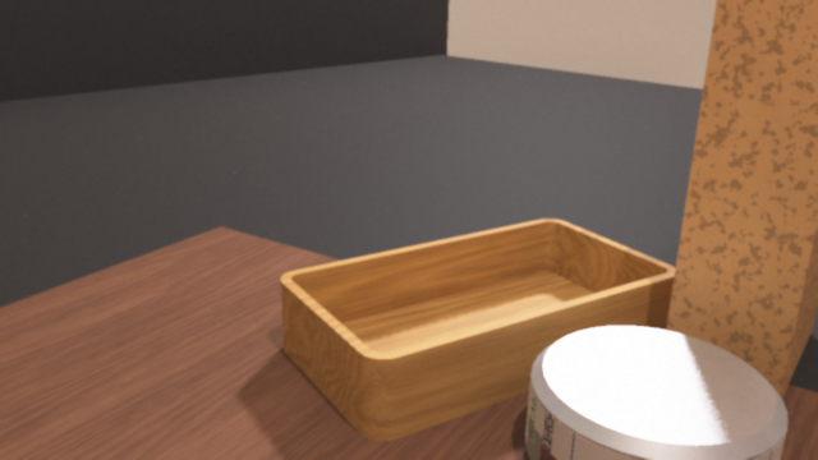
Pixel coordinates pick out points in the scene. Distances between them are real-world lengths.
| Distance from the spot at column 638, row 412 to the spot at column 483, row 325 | 0.127 meters |
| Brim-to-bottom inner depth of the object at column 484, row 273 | 0.030 meters |
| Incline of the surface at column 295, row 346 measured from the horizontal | 90° |
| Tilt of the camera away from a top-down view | 70° |
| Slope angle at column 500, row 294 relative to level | 0° |
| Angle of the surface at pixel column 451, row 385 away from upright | 0° |
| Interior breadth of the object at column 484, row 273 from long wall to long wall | 0.082 meters |
